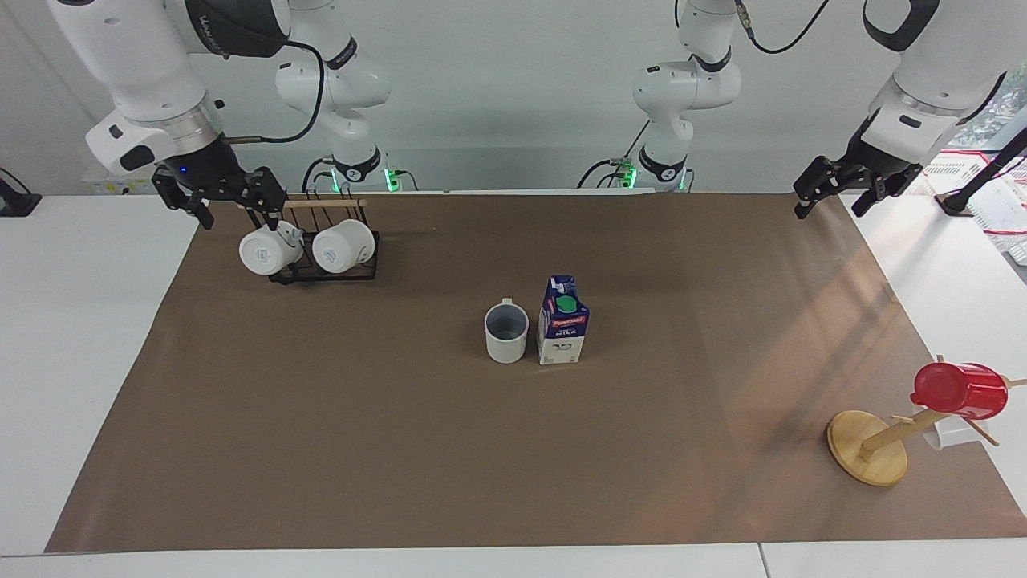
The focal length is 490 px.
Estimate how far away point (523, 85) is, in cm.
169.1
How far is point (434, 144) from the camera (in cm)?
186.2
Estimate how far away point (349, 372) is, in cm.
95.2
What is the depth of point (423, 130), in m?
1.819
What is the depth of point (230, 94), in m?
1.661
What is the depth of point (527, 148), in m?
1.914
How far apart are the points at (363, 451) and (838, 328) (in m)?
0.984
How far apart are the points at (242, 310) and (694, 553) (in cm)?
96.5
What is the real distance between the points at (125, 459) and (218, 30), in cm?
74.8
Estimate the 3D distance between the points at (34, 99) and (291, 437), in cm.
169.4
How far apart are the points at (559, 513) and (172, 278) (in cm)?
94.9
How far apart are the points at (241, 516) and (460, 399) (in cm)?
39.9
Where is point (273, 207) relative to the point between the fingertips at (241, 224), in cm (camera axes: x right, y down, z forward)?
6.8, -1.7, -4.6
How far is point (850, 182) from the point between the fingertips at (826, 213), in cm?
8.7
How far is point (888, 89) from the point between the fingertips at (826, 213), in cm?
20.9
